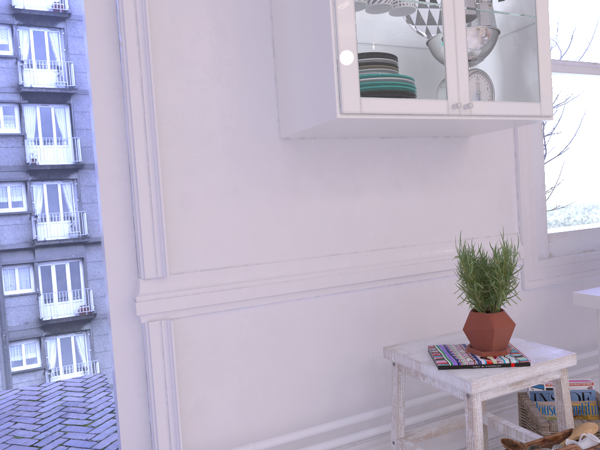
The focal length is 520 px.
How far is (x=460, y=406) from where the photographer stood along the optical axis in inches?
78.1

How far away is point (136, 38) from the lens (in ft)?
4.95

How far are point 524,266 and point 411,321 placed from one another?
600 millimetres

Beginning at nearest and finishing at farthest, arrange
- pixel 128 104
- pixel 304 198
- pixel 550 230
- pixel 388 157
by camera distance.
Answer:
1. pixel 128 104
2. pixel 304 198
3. pixel 388 157
4. pixel 550 230

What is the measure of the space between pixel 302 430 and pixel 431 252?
0.81 metres

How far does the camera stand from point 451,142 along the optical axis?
203cm

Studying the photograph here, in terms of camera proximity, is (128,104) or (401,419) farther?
(401,419)

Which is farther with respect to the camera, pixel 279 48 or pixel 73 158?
pixel 73 158

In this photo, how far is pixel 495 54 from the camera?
62.9 inches

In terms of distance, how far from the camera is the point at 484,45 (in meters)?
1.58

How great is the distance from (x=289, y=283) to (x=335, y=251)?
211 mm

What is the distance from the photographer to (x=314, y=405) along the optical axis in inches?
70.5

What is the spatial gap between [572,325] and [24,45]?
4.51m

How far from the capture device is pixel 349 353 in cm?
185

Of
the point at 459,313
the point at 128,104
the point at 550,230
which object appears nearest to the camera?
the point at 128,104

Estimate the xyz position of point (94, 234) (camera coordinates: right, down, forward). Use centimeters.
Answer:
(-182, 9, 460)

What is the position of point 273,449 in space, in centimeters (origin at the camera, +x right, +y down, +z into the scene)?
(-9, 75, 173)

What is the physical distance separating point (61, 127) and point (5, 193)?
2.35ft

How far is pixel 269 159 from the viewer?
1.71 metres

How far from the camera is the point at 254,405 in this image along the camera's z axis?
1.70 metres

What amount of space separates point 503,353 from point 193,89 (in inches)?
47.0

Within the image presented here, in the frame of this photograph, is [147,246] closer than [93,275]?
Yes

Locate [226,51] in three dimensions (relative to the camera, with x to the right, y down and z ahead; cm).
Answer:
(-23, -55, 164)
